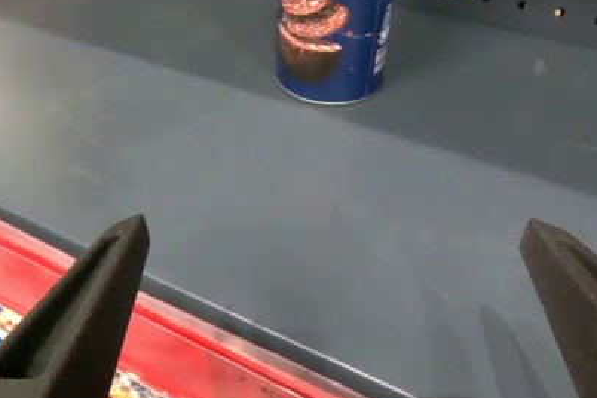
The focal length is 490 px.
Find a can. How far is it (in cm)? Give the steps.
Location: (333, 23)
Edges: (279, 39), (385, 44)
Size in the image = √((385 - 279)² + (44 - 39)²) = 106 px
Physical size ≈ 5.7 cm
Depth = focal length × physical size / size in the image = 490 × 5.7 / 106 = 26.3 cm
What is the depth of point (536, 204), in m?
0.229
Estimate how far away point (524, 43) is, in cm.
31.3
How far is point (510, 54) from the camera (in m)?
0.306
